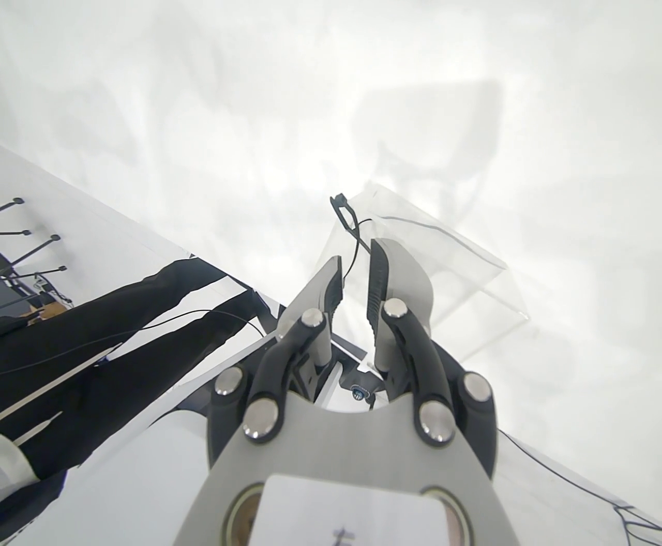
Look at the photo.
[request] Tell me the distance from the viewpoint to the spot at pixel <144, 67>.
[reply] 6.5 inches.
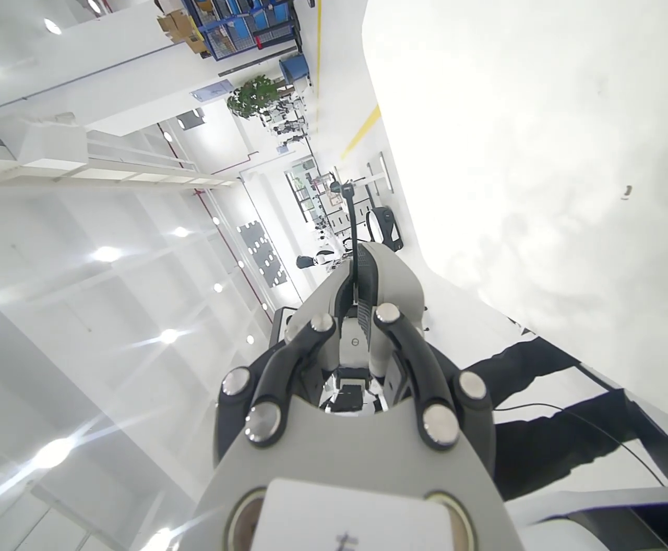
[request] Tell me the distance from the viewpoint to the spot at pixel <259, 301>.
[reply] 256.0 inches.
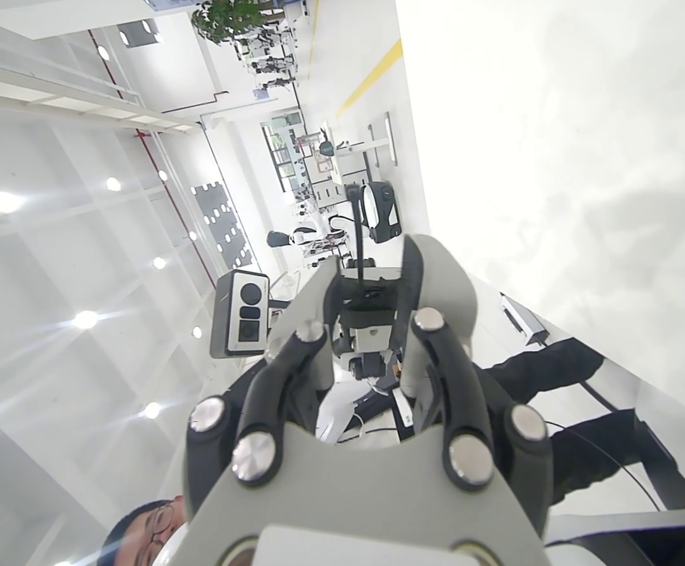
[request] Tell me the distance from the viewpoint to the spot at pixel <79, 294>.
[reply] 159.3 inches.
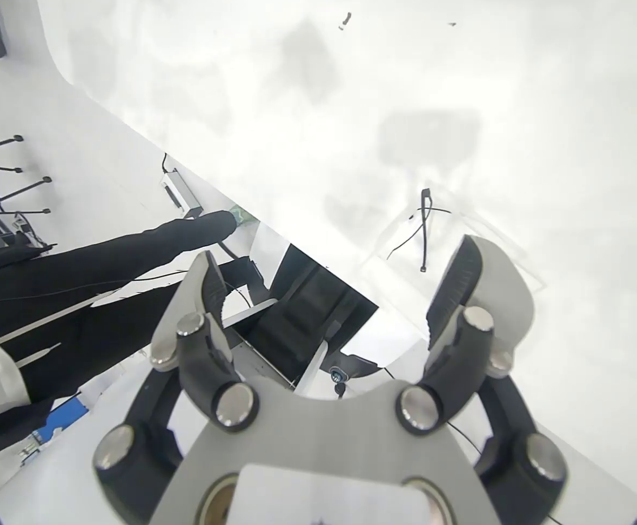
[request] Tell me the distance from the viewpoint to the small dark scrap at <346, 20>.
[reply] 6.4 inches.
